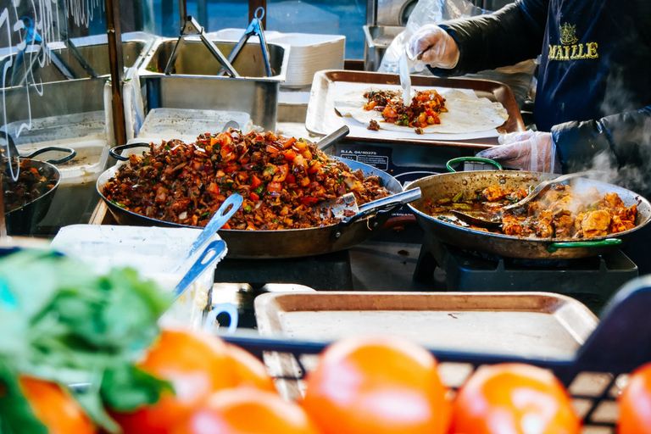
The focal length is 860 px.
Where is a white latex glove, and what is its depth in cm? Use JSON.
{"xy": [525, 152], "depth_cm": 157.0}
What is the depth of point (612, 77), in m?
1.634
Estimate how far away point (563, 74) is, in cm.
172.3
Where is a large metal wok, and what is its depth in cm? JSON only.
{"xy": [277, 237], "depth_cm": 112.7}
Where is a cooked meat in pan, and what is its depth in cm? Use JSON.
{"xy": [242, 172], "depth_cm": 125.1}
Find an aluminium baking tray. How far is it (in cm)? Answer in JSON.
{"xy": [425, 325], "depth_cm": 94.5}
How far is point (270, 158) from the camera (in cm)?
126.9
